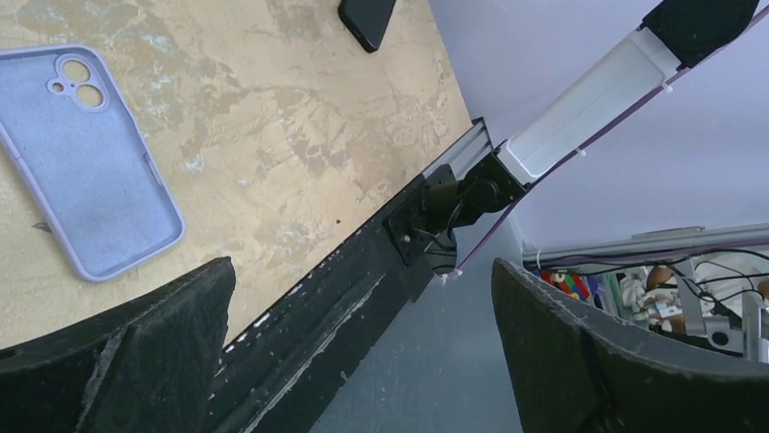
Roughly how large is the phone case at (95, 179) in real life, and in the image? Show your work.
Real size ≈ 15.2 cm
Edge pixels: (22, 50), (142, 261)
Apparent size = √((142 - 22)² + (261 - 50)²) = 243 px
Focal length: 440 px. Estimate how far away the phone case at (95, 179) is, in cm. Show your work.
Depth = focal length × real size / apparent size = 440 × 15.2 / 243 = 27.5 cm
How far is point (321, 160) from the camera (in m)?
0.474
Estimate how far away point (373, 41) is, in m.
0.577
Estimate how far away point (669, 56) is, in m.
0.385
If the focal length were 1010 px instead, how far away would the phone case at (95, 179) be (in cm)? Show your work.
Depth = focal length × real size / apparent size = 1010 × 15.2 / 243 = 63.2 cm
